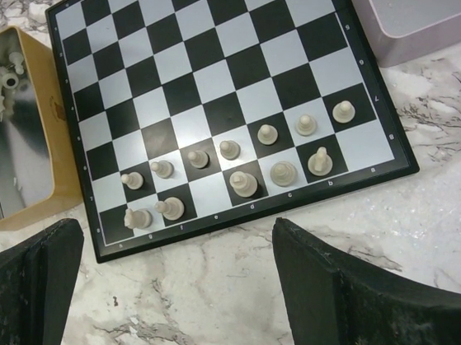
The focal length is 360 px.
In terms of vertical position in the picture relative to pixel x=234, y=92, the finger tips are further down.
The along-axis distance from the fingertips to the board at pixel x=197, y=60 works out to 20.9 centimetres.
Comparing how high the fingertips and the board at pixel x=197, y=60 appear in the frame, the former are lower.
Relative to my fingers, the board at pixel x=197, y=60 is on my right.
